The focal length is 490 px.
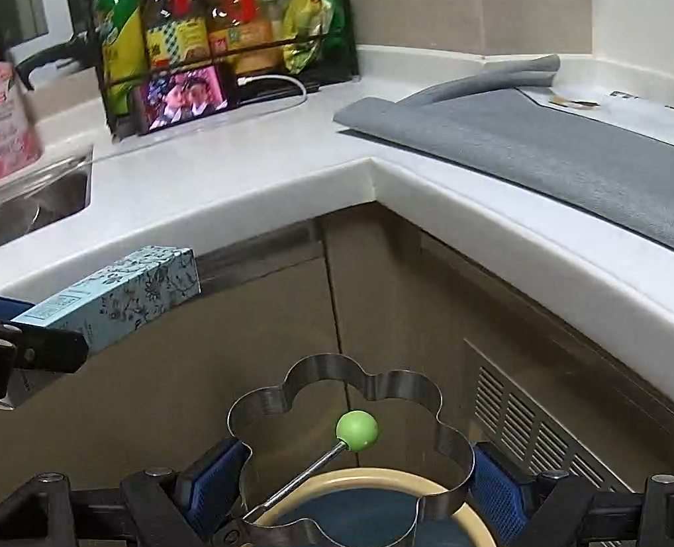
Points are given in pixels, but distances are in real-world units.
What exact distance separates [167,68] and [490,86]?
1.481 feet

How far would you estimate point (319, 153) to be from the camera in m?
0.435

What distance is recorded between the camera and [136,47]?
0.636m

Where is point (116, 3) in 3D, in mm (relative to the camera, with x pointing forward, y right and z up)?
(598, -322, 404)

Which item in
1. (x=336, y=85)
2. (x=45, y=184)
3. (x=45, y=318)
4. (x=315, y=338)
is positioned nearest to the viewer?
(x=45, y=318)

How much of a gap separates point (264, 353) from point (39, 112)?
671mm

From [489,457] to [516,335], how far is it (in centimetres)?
23.2

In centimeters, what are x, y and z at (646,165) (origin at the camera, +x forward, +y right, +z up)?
(32.9, 24.0, 9.2)

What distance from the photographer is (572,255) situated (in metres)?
0.240

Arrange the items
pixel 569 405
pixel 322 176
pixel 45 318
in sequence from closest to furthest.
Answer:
pixel 45 318
pixel 569 405
pixel 322 176

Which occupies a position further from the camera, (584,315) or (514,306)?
(514,306)

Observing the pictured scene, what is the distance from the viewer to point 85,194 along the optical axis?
1.598 feet

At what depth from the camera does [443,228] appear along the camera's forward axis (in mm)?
339

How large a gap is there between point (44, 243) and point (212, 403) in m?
0.214

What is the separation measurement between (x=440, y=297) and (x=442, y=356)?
6.3cm

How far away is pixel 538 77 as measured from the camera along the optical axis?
54.7cm

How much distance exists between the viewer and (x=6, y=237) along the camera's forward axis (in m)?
0.450

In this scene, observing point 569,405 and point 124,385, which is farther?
point 124,385

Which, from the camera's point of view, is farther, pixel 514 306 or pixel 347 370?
pixel 514 306

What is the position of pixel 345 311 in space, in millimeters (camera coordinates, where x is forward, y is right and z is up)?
(474, 8, -36)

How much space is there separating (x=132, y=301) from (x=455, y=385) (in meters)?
0.303

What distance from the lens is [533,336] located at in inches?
12.42

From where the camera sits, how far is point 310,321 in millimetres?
459
